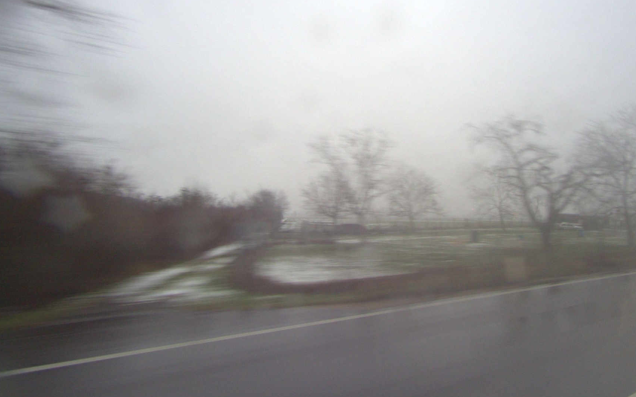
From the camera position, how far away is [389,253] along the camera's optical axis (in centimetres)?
2155

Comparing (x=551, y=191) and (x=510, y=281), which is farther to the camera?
(x=551, y=191)

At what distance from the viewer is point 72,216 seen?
10800mm

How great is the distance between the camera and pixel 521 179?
84.9 ft

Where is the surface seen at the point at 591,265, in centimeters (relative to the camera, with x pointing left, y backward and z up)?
(-876, -1145, -207)

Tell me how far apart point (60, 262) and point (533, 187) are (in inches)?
1037

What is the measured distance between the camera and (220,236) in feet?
96.9

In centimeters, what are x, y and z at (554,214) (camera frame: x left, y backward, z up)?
(-1613, -2455, -105)

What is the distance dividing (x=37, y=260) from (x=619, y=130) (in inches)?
1478

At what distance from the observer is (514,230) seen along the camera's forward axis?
9141mm

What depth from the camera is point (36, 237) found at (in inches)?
380

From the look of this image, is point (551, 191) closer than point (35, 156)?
No

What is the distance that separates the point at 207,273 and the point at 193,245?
29.5 ft

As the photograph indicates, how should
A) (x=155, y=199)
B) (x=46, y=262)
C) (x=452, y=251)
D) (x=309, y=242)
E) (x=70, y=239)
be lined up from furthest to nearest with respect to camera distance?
(x=309, y=242) → (x=452, y=251) → (x=155, y=199) → (x=70, y=239) → (x=46, y=262)

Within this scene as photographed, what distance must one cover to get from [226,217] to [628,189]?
115 feet

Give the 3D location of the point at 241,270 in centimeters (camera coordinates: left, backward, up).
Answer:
(239, -1149, -217)

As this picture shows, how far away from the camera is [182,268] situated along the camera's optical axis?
14.9m

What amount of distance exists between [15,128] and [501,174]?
27972 mm

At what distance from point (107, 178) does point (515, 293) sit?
11.9 meters

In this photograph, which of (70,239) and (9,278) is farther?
(70,239)

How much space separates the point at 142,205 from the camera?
46.5 ft

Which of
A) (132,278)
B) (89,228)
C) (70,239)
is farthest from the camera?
(132,278)

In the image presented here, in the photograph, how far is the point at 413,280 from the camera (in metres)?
10.3
